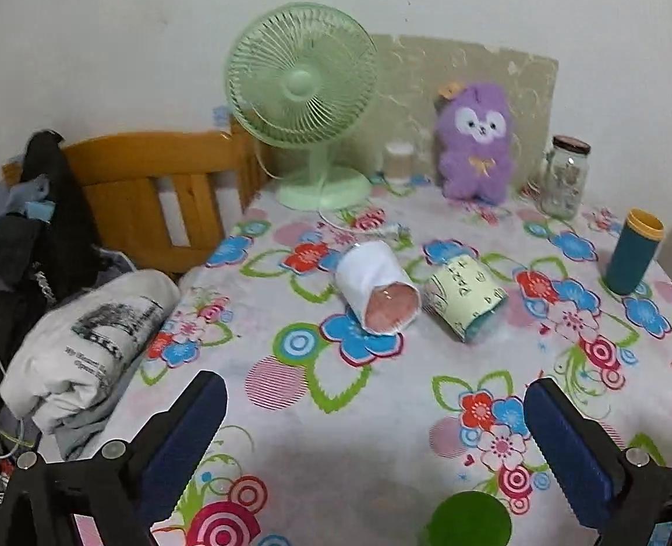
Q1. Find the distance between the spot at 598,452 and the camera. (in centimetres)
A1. 6.0 centimetres

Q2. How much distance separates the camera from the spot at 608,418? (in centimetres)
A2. 23.5 centimetres

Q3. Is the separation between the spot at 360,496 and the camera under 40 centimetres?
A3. yep

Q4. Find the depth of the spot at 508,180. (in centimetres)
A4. 57.3 centimetres

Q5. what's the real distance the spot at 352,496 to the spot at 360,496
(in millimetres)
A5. 5 millimetres

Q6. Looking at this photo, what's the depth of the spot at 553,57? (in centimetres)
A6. 50.0 centimetres

